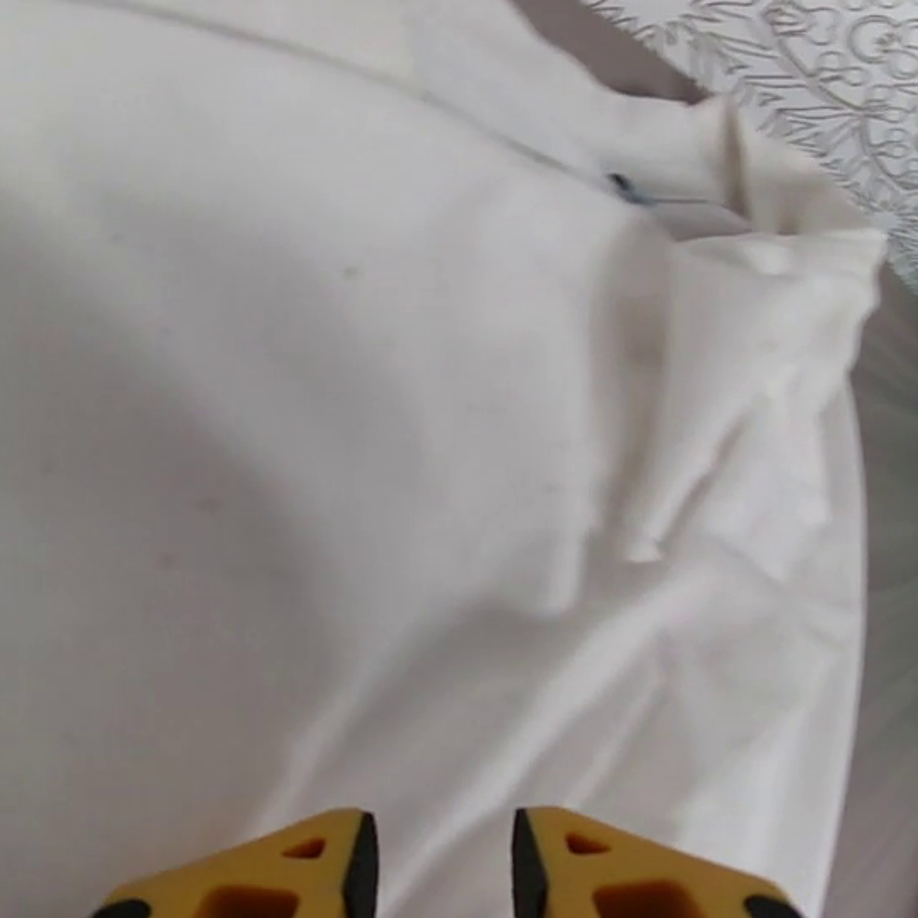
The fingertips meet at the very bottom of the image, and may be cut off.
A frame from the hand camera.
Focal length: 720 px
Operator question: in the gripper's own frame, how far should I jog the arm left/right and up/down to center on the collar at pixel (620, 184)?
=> right by 0.052m; up by 0.081m
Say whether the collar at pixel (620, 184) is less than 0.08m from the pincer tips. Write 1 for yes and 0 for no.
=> 0
